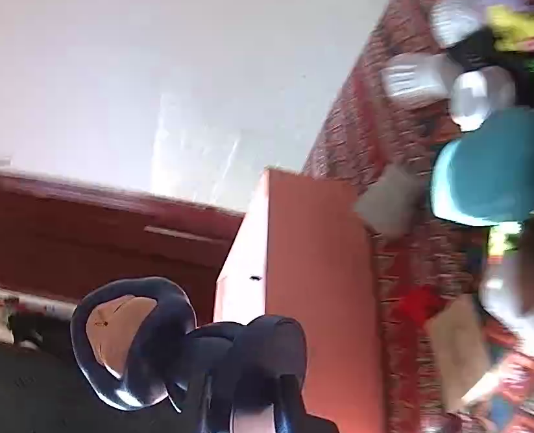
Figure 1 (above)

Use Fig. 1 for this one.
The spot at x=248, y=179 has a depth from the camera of 105.5 cm.
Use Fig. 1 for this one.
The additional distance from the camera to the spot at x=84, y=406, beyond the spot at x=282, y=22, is 115.4 cm.
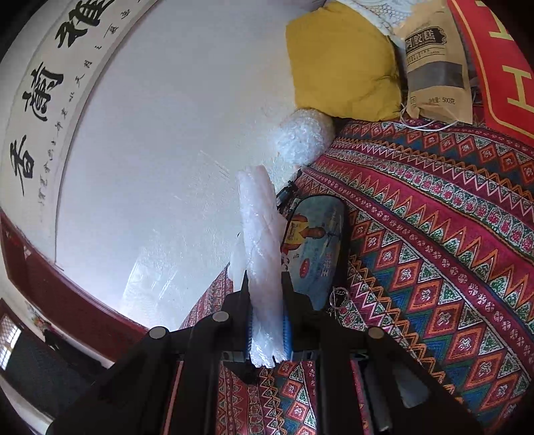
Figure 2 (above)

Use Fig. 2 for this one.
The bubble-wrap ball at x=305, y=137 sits 54.3 cm from the camera.
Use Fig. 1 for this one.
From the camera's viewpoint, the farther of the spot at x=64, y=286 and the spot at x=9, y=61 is the spot at x=64, y=286.
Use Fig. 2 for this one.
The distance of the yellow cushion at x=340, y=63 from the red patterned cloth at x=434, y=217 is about 40.8 cm.
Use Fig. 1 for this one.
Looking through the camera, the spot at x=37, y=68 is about 75.3 cm away.
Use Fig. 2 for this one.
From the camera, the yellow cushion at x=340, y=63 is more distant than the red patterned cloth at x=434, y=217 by 15.5 cm.
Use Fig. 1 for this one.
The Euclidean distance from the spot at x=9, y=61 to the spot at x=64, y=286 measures 114.4 cm.
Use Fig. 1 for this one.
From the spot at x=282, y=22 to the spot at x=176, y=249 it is 131.1 cm.
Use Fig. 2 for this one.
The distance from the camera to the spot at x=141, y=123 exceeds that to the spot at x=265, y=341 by 44.0 cm.
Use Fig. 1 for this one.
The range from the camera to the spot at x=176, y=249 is 181.9 cm.
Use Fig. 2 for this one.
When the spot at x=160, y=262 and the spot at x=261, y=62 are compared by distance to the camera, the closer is the spot at x=261, y=62.
